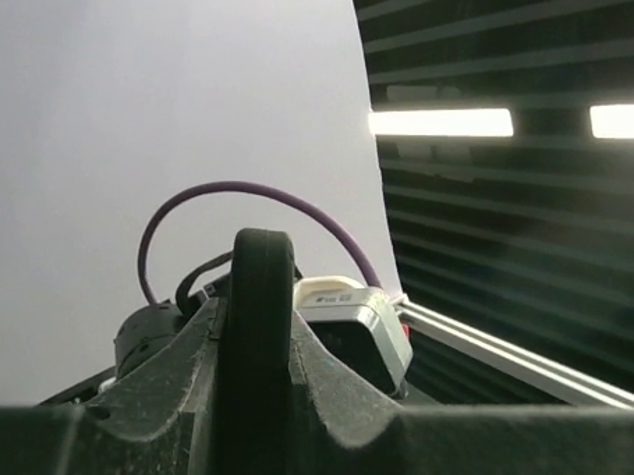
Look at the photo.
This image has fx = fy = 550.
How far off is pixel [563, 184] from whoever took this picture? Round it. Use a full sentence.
The distance from the camera to pixel [563, 184] is 2.3 metres.
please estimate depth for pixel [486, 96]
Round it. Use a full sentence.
The distance between the lens and pixel [486, 96] is 2.4 metres.
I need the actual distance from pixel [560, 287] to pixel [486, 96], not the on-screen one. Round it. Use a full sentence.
Measured point to point, pixel [560, 287] and pixel [486, 96] are 0.9 metres apart.
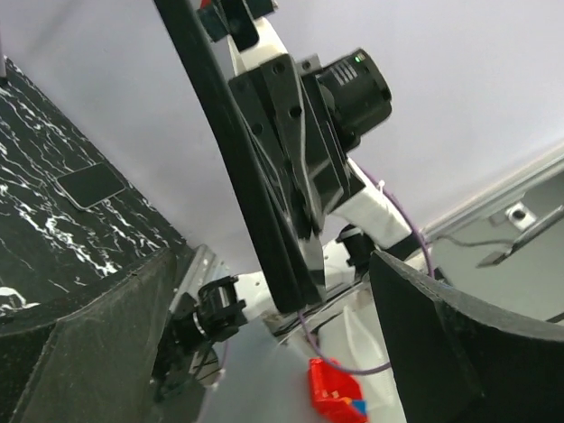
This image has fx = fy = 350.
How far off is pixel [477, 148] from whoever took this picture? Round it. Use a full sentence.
The distance from the camera to pixel [477, 148] is 0.8 metres.
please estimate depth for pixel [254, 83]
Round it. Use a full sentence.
The distance between the lens and pixel [254, 83] is 0.2 metres.
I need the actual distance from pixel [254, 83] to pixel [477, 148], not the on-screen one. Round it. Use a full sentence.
Measured point to point, pixel [254, 83] and pixel [477, 148] are 0.7 metres apart.
